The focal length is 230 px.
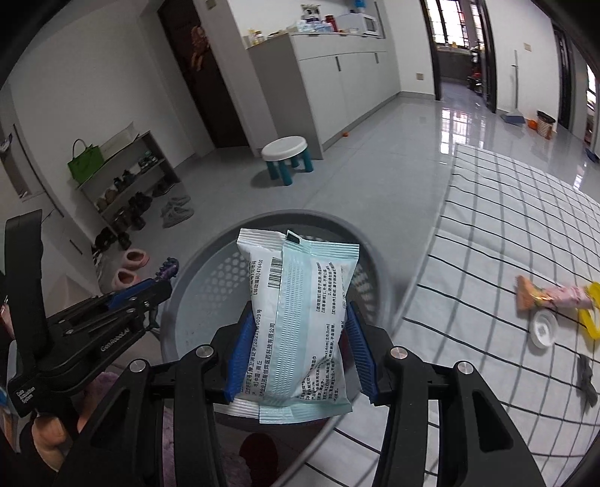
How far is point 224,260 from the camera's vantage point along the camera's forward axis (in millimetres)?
326

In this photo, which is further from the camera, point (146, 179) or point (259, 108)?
point (146, 179)

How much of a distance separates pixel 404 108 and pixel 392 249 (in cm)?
200.7

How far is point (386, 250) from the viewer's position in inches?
32.11

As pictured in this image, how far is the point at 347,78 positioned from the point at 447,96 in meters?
2.11

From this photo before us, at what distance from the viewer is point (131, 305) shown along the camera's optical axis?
129 mm

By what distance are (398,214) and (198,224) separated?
1067mm

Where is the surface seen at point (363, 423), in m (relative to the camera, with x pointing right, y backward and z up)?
(0.049, -0.143, -0.133)

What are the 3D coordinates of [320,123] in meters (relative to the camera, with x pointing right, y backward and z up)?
(0.118, -1.253, 0.813)

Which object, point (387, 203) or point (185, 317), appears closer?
point (185, 317)

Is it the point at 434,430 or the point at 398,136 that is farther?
the point at 398,136

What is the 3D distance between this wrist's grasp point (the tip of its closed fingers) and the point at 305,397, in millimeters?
46

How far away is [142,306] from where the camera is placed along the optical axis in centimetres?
14.1

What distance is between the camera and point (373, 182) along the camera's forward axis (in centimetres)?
110.2

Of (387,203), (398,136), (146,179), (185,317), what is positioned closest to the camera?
(185,317)

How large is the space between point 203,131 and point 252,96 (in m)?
1.15

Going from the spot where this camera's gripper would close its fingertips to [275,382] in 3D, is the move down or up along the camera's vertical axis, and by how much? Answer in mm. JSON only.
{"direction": "down", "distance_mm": 22}

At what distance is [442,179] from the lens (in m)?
1.01

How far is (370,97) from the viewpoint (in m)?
1.64

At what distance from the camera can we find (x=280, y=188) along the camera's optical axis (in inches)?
49.50

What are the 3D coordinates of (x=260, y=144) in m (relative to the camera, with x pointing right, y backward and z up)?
(-0.308, -1.570, 0.835)

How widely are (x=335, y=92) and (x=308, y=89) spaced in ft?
1.05

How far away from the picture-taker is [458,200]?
0.27 m

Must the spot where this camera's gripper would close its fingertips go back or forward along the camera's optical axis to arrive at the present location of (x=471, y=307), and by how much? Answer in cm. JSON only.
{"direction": "forward", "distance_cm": 4.6}

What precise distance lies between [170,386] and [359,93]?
2.02 m

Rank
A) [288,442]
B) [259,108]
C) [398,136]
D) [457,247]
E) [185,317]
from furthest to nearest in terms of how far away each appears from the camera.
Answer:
[398,136] > [259,108] > [288,442] > [185,317] > [457,247]

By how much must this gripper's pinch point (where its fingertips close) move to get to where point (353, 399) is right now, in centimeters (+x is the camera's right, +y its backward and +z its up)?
(4.2, -2.8, -8.0)
